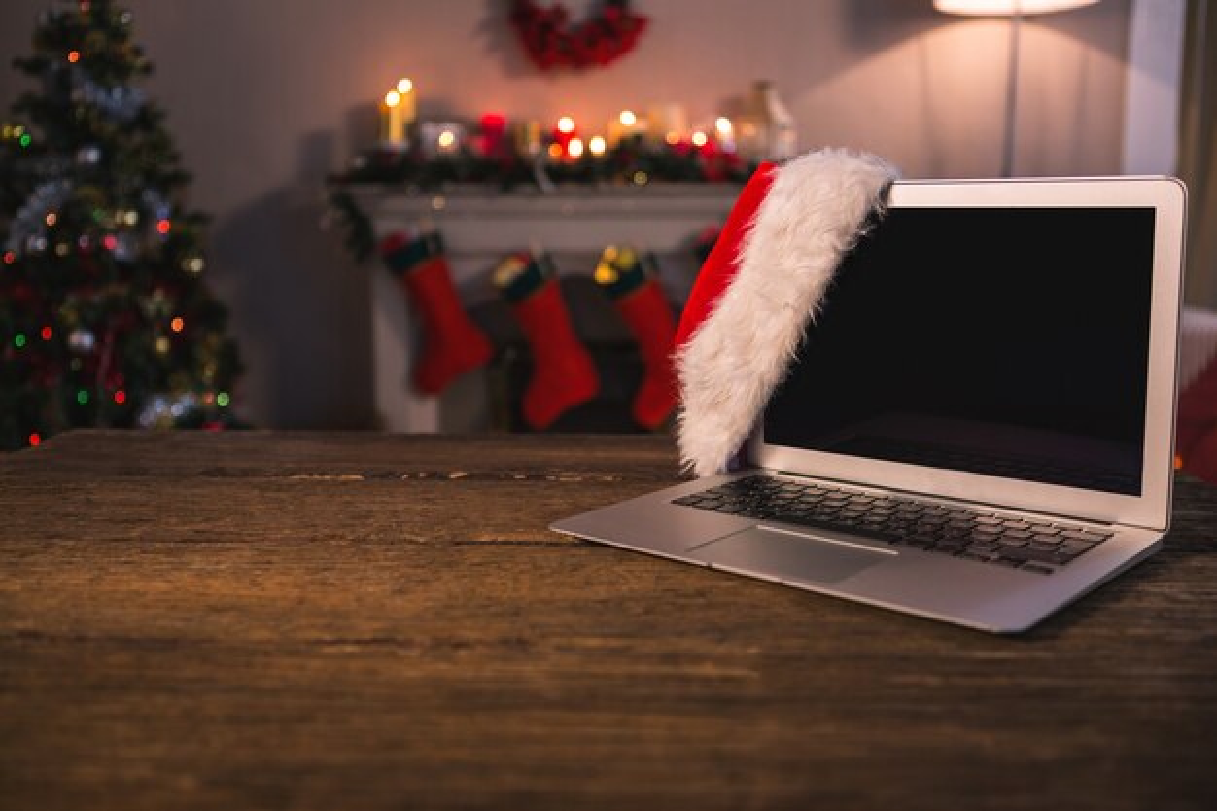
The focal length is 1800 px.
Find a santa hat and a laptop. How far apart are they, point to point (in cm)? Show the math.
Santa hat: at (764, 290), depth: about 113.7 cm
Laptop: at (959, 411), depth: about 111.0 cm
Gap in the image plane: about 14.0 cm
Depth gap = 113.7 - 111.0 = 2.7 cm
Total distance = sqrt(gap in the image plane^2 + depth gap^2) = sqrt(14.0^2 + 2.7^2) = 14.3 cm
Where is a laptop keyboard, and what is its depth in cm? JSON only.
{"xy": [903, 522], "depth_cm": 106.6}
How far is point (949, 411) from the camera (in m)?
1.11
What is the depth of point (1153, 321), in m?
1.05
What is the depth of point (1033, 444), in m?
1.08
